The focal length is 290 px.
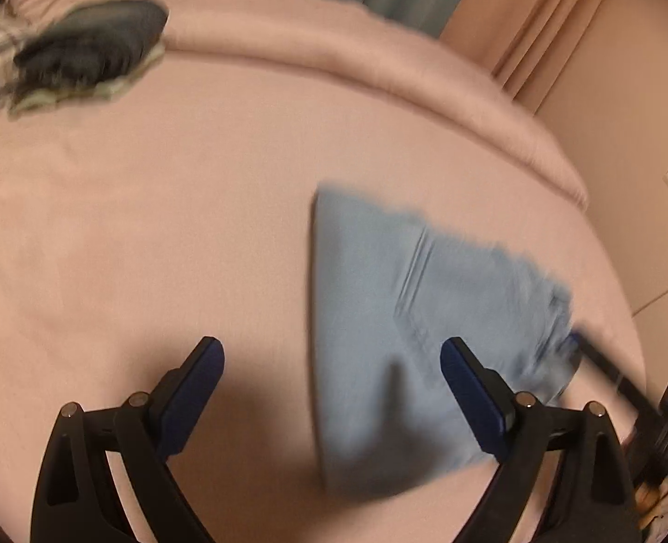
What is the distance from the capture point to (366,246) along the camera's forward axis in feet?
0.573

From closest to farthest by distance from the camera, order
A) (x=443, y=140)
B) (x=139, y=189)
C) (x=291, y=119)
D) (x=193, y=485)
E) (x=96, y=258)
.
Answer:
(x=193, y=485) < (x=96, y=258) < (x=139, y=189) < (x=291, y=119) < (x=443, y=140)

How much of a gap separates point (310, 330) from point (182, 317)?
0.072 meters

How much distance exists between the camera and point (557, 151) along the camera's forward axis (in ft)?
1.838

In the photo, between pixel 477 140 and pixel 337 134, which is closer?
pixel 337 134

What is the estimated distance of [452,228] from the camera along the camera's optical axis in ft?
0.881

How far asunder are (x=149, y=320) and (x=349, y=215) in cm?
13.9

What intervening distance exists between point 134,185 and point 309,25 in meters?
0.410

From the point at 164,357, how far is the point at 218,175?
0.474 ft

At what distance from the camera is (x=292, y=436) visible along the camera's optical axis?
123mm

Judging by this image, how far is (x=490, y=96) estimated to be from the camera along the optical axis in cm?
49.9

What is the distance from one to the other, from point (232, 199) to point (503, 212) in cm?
34.8

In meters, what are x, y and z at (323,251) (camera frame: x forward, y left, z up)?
(0.174, 0.007, 0.012)

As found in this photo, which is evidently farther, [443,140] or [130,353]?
[443,140]

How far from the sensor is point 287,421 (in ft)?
0.417

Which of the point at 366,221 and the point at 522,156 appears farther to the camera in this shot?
the point at 522,156

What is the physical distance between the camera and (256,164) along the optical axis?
224 millimetres

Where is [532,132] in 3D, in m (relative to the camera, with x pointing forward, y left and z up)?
(0.510, -0.489, 0.337)

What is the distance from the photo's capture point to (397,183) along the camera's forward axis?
0.280m

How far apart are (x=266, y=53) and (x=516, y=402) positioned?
51.4cm

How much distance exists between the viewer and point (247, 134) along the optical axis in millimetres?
246

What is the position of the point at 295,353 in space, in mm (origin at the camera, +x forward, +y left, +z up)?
(149, 21, -45)

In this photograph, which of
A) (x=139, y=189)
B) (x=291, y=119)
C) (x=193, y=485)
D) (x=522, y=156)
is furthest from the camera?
(x=522, y=156)
